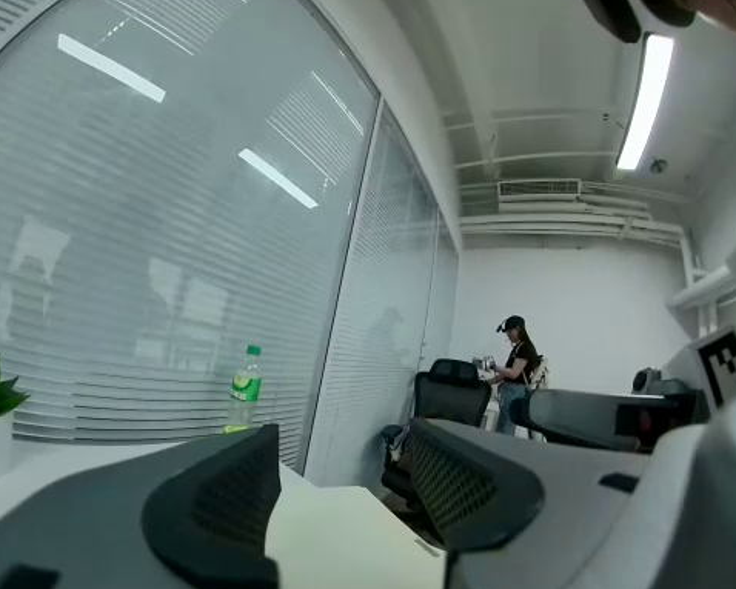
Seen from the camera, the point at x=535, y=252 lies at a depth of 105.4 in.
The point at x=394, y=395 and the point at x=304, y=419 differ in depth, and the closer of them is the point at x=304, y=419.
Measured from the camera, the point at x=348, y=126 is 33.3 in away.
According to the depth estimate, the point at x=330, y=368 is 29.8 in from the camera.
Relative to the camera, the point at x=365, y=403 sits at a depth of 40.8 in.
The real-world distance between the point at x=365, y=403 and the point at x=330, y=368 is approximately 15.9 in.
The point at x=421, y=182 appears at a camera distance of 63.1 in.
